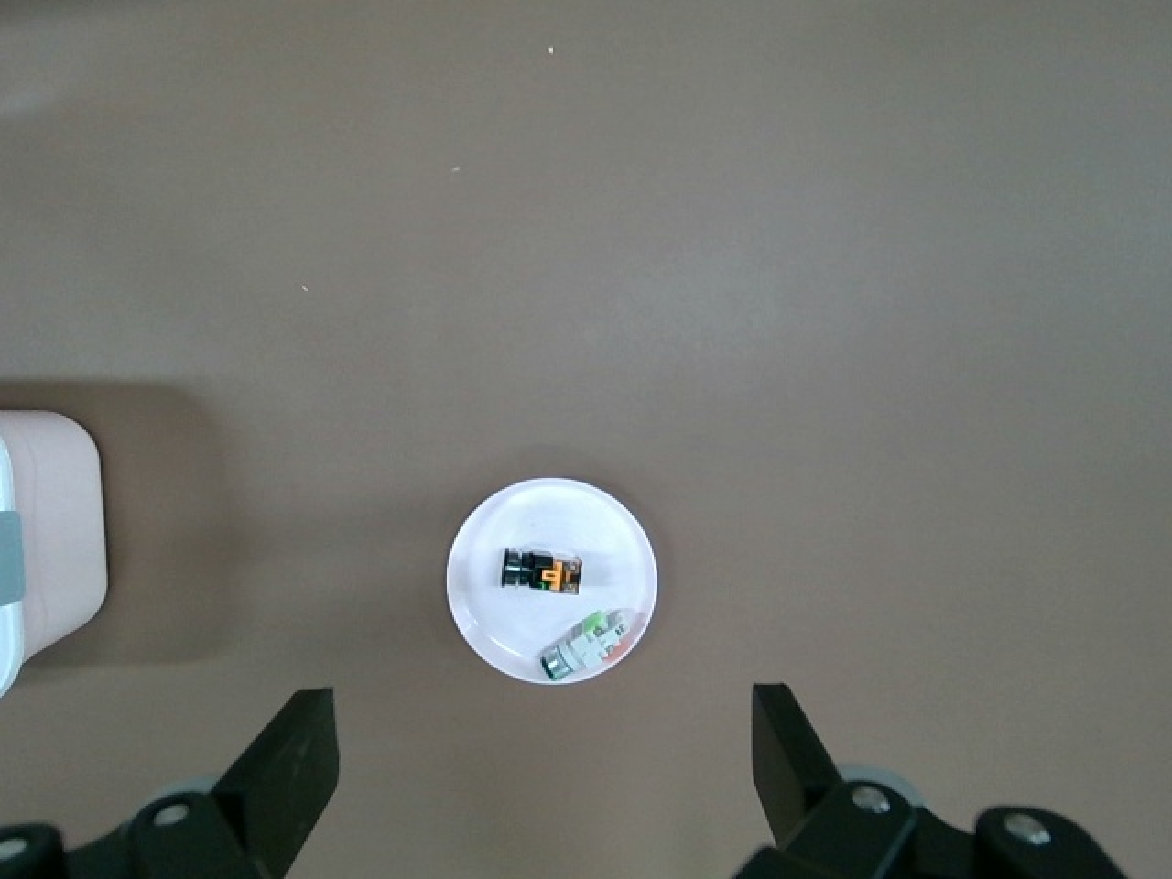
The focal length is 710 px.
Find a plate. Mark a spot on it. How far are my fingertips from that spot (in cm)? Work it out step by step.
Where the fingertips would meet: pixel (543, 700), depth ≈ 16.4 cm
Plate: pixel (495, 614), depth ≈ 63.5 cm
Ahead = object depth - fingertip depth = 63.5 - 16.4 = 47.1 cm
Right of the fingertips ≈ -7.4 cm
Down from the fingertips ≈ 9.4 cm
Straight-line distance = sqrt(ahead^2 + right^2 + down^2) = sqrt(47.1^2 + (-7.4)^2 + 9.4^2) = 48.6 cm
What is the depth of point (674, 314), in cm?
61.5
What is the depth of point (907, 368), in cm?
61.8
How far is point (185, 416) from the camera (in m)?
0.62
